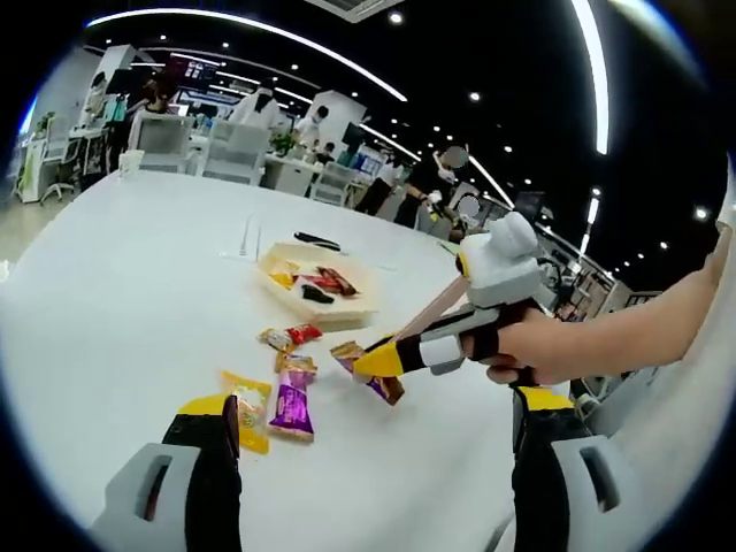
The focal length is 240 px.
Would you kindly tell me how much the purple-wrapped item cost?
Sorry, the photo can't tell me that.
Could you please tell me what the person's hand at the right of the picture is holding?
A hand-held gripper device
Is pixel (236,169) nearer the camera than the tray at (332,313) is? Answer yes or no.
no
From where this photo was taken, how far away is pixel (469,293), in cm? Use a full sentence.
The depth of pixel (469,293) is 20.6 centimetres.
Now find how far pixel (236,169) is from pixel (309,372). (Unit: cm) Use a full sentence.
The distance from pixel (309,372) to pixel (236,169) is 174.2 centimetres.
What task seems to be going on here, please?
Someone appears to be using a hand-held gripper to pick up wrapped snacks from the table.
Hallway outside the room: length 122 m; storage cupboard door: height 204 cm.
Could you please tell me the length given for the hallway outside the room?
The hallway's length is given as 122 m.
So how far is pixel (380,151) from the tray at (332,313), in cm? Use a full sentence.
A string stretched from pixel (380,151) to the tray at (332,313) would measure 569.0 centimetres.
